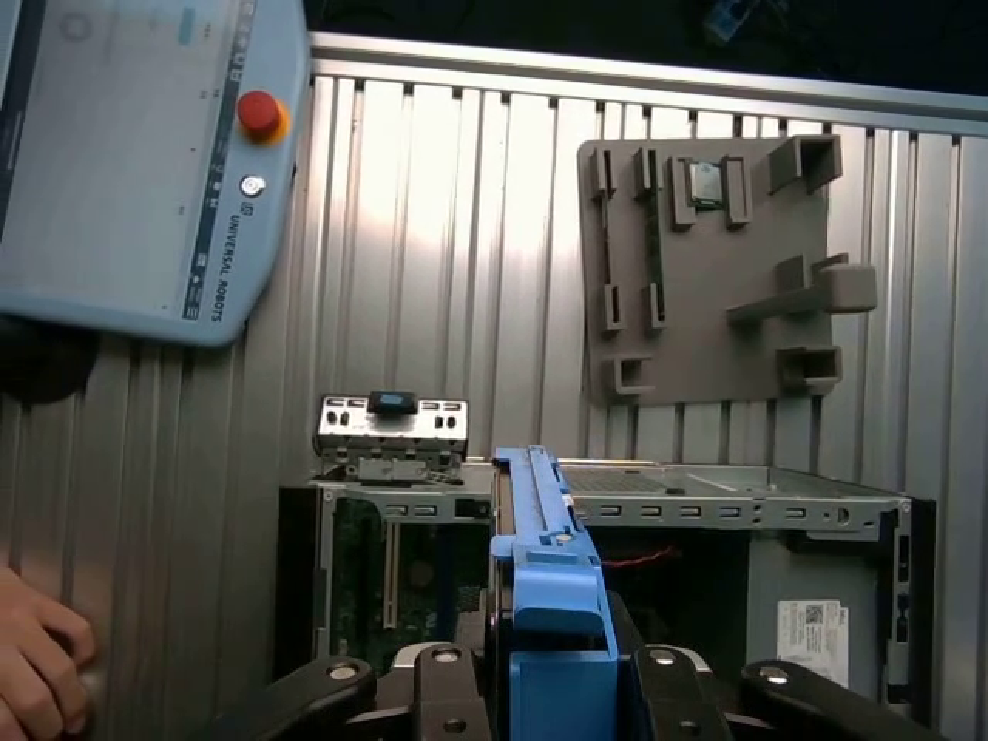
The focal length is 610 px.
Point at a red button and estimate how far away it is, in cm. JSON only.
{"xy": [258, 111], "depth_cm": 43.5}
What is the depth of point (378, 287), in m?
0.49
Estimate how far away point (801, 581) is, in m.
0.35
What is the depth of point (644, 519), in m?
0.33
